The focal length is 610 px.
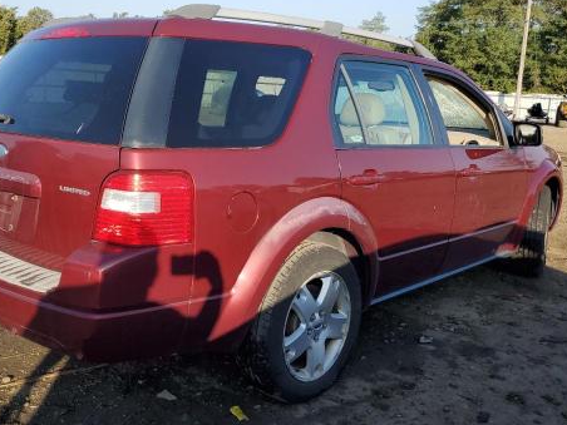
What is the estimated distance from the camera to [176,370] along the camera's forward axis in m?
3.27

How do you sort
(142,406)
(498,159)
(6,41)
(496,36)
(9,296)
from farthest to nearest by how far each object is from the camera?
(496,36) → (6,41) → (498,159) → (142,406) → (9,296)

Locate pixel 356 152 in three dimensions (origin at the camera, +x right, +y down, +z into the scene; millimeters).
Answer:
(379, -314, 3178)

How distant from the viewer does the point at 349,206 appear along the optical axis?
309cm

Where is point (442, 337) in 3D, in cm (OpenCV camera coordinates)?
(101, 80, 398)

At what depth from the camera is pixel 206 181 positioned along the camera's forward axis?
2.41 metres

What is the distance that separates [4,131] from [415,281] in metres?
2.54

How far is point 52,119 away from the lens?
2.59m

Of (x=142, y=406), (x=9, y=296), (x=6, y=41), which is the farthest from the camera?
(x=6, y=41)

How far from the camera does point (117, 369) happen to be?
3.24m

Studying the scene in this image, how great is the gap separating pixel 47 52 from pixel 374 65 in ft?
5.91

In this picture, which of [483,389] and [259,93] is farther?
[483,389]

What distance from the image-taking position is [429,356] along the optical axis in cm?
369

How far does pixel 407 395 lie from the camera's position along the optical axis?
3.21 m

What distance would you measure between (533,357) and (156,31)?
2.90m

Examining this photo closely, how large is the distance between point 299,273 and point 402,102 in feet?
4.92

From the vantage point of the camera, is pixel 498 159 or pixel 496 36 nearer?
pixel 498 159

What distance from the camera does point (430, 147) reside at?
12.4 feet

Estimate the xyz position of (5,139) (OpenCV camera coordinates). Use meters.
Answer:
(-1.25, -0.33, 2.65)

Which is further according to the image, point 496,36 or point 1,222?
point 496,36

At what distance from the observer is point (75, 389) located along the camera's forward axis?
300 cm

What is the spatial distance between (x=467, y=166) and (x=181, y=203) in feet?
7.75

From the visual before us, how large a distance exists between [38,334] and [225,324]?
30.4 inches
